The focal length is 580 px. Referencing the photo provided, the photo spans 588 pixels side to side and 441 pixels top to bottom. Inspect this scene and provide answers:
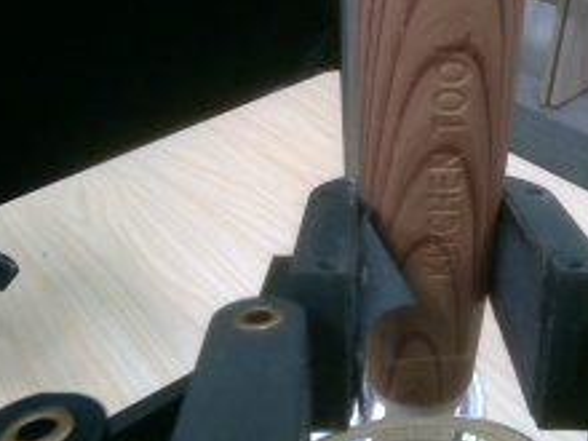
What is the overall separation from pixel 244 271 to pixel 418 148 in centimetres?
39.8

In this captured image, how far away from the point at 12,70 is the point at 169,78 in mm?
341

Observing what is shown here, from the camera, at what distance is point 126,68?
1.332 meters

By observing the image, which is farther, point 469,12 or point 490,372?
point 490,372

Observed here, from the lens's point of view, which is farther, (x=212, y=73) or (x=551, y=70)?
(x=551, y=70)

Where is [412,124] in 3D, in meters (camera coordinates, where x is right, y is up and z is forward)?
(0.017, 0.014, 0.083)

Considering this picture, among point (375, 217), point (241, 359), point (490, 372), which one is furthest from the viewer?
point (490, 372)

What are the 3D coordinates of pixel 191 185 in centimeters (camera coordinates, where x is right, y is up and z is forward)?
(-9.4, 3.3, 56.3)

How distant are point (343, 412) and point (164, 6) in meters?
1.367

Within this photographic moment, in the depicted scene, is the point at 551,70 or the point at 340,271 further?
the point at 551,70

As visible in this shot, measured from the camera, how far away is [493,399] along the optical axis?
371 mm

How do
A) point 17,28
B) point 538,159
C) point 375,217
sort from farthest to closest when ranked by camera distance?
point 538,159 → point 17,28 → point 375,217

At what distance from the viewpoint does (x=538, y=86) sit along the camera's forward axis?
1.927 meters

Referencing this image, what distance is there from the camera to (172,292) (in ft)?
1.528

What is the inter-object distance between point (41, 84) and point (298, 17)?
680 millimetres

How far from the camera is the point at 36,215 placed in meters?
0.549

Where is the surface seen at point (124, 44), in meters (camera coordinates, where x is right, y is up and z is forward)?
(-0.364, 0.386, 1.301)

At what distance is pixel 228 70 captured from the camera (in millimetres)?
1513

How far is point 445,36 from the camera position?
0.250ft

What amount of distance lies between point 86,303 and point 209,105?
1128 millimetres

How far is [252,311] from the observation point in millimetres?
73

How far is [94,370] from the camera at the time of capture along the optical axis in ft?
1.379

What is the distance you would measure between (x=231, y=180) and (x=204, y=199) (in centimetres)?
3.3
